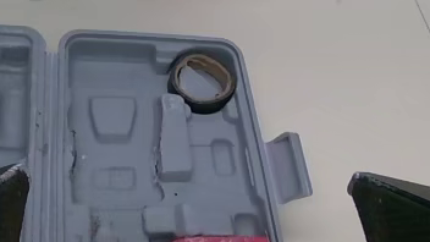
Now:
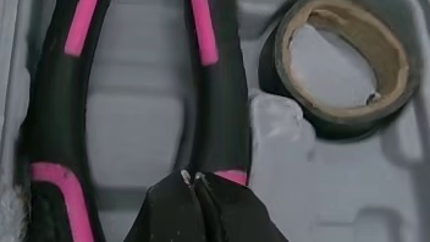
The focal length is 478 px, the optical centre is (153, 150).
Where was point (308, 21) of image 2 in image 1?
[187, 64]
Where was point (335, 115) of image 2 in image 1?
[201, 103]
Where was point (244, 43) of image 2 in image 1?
[159, 75]
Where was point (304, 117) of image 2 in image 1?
[185, 102]
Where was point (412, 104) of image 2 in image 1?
[233, 96]
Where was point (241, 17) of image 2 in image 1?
[157, 65]
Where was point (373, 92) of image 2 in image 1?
[217, 92]
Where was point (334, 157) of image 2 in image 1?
[201, 120]
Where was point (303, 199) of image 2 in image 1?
[186, 135]
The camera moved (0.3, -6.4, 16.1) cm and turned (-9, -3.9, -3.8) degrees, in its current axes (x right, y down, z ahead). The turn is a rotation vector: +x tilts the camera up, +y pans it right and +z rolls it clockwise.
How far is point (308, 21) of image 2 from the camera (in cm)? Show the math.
In image 1: (187, 64)
Lens distortion: small
Corrected for the turn = (187, 64) rotated by (9, 3.9, 3.8) degrees = (231, -14)
Parallax in x = 231 − 308 = -77 px
Pixels from centre = 231 − 153 = 78 px
Depth = (focal length × move right − pixels from centre × move ahead) / parallax = (478 × 0.3 − 78 × 16.1) / (-77) = (143.4 − 1255.8) / (-77) = -1112.4 / (-77) = 14.4 cm
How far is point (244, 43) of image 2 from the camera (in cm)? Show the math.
In image 1: (159, 75)
Lens distortion: small
Corrected for the turn = (159, 75) rotated by (9, 3.9, 3.8) degrees = (200, -3)
Parallax in y = -3 − 43 = -46 px
Pixels from centre = -3 − 150 = -153 px
Depth = (focal length × move down − pixels from centre × move ahead) / parallax = (478 × (-6.4) − (-153) × 16.1) / (-46) = (-3059.2 − (-2463.3)) / (-46) = -595.9 / (-46) = 13.0 cm
